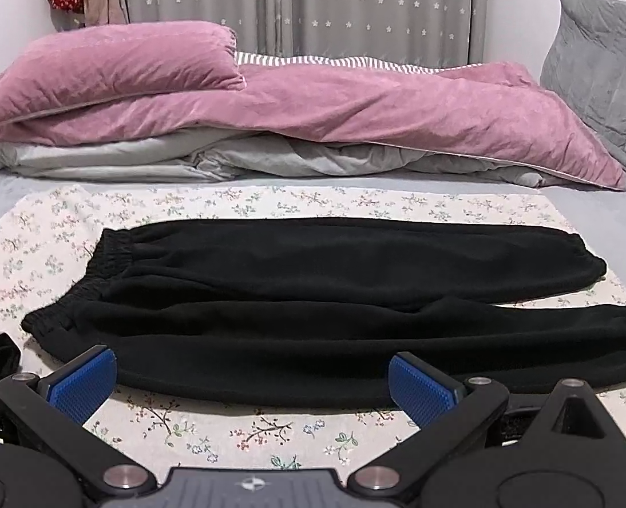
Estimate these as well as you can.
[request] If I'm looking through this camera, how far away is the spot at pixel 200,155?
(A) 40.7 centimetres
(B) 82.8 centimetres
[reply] (B)
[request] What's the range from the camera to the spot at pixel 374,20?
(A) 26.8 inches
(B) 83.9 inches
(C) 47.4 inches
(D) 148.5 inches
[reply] (B)
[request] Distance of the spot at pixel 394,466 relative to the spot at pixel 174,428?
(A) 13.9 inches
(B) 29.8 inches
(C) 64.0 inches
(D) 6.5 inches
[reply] (A)
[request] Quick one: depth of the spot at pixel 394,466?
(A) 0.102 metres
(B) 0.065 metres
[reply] (B)
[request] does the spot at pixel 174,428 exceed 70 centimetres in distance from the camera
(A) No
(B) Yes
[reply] (A)
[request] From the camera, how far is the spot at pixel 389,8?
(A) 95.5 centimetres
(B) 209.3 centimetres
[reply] (B)
